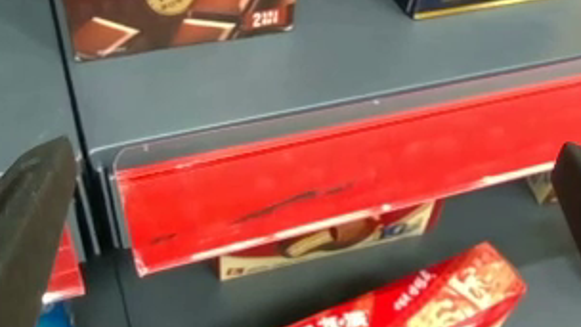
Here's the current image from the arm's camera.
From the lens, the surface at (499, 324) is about 0.539 m away.
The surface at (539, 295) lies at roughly 0.618 m from the camera.
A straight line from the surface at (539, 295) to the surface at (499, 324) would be 0.103 m long.
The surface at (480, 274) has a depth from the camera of 0.518 m.
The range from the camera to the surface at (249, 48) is 0.229 m.
